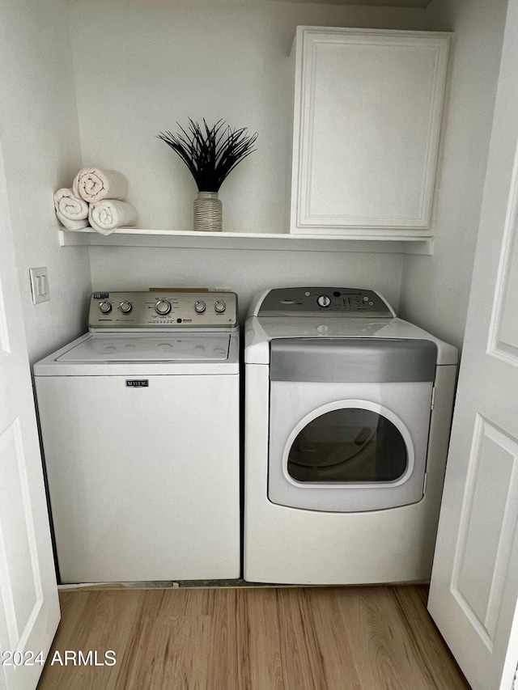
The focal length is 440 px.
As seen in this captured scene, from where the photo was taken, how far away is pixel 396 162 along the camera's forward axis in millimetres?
1684

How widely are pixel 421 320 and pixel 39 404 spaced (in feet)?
5.04

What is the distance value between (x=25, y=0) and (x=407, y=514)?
219 centimetres

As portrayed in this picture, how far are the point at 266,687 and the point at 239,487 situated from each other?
574mm

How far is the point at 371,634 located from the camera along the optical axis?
144 cm

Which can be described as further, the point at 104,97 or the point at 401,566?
the point at 104,97

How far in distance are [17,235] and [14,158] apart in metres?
0.24

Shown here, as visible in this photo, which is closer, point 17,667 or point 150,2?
point 17,667

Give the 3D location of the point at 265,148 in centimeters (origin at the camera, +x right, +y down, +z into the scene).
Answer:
(3, -89, 198)

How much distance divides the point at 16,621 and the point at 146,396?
2.18 ft

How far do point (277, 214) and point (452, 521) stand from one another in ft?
4.76

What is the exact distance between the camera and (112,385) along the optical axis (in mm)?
1407

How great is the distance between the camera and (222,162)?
1835 millimetres

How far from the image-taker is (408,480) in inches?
59.9

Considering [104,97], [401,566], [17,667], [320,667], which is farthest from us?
[104,97]

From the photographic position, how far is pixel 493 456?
1136 millimetres

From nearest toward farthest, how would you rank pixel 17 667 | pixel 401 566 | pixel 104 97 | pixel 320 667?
pixel 17 667 < pixel 320 667 < pixel 401 566 < pixel 104 97

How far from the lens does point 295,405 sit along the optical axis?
1.43m

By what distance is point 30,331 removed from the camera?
1.46m

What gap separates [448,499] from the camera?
1353 mm

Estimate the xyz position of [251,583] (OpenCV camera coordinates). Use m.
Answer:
(-0.03, 0.90, 1.64)

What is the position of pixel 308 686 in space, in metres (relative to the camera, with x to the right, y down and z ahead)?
(0.15, 1.00, 1.27)

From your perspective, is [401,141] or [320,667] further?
[401,141]
